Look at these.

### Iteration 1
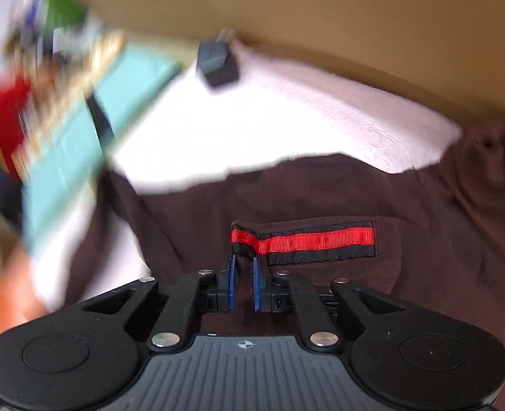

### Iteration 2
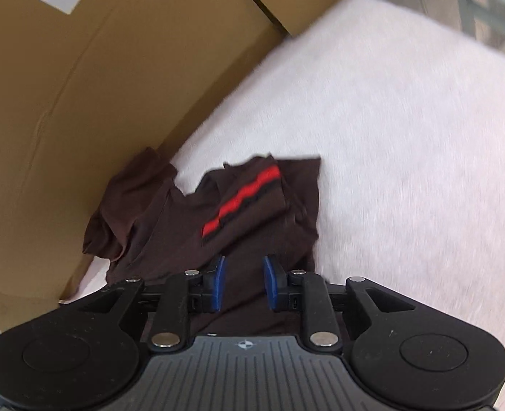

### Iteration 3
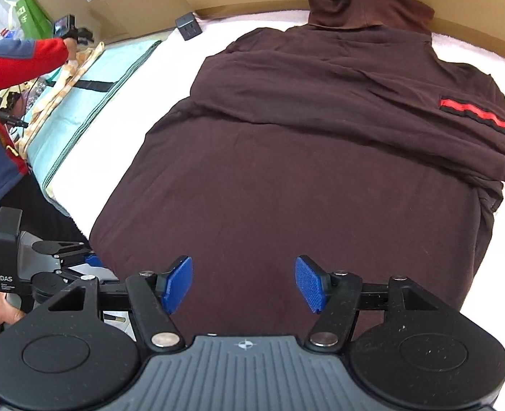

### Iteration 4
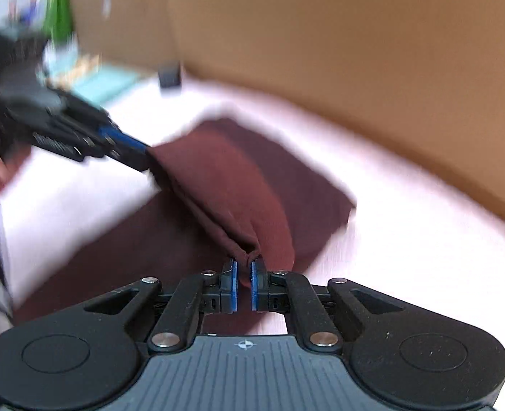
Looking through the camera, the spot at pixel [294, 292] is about 0.086m away.
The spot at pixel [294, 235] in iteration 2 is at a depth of 0.172m.
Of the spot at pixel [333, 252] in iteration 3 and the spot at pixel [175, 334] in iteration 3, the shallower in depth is the spot at pixel [175, 334] in iteration 3.
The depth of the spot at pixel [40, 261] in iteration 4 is 0.338m.
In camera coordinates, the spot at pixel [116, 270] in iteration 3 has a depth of 0.283m.
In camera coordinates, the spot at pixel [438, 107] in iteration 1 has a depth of 0.173m.
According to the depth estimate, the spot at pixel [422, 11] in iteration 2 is 0.188m from the camera.
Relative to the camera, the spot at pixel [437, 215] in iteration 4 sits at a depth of 0.373m.
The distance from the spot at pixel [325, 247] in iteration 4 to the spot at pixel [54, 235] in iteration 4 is 0.446m.
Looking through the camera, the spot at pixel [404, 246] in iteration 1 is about 0.145m away.
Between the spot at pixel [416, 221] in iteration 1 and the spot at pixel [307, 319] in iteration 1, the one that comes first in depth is the spot at pixel [307, 319] in iteration 1.
